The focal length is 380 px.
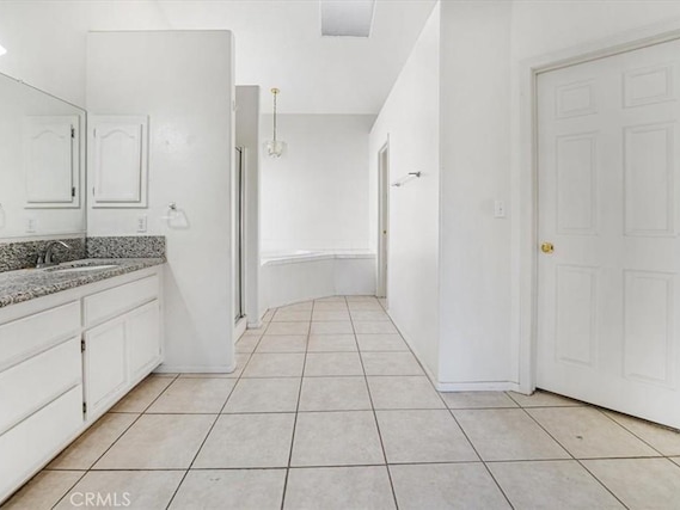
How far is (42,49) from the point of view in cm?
219

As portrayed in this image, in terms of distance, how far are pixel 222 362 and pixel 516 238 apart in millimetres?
2153

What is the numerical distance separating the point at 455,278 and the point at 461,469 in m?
1.11

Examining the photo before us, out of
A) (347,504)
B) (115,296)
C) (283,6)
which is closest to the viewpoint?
(347,504)

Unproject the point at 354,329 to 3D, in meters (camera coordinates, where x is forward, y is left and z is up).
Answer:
(3.78, -0.14, -0.75)

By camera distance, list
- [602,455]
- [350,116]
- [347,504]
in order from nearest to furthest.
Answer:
[347,504] → [602,455] → [350,116]

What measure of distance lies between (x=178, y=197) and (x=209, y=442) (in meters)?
1.60

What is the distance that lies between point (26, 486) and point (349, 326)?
107 inches

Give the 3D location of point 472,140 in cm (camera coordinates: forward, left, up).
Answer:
(236, -83, 72)

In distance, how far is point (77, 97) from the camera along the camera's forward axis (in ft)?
8.17

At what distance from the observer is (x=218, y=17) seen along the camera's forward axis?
343 centimetres

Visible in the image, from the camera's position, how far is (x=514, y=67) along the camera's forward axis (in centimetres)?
233

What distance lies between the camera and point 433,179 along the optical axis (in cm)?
252

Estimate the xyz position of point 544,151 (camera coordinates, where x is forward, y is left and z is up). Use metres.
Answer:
(2.30, -1.25, 0.64)

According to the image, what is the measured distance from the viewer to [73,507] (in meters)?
1.41

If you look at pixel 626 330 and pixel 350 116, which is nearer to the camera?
pixel 626 330

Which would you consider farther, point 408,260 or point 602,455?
point 408,260

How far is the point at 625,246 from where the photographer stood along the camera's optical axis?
204cm

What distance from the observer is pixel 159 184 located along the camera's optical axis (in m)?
2.60

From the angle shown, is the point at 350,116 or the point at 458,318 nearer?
the point at 458,318

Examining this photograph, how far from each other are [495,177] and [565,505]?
5.66 ft

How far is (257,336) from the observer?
355 cm

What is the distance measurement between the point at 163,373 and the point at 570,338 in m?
2.68
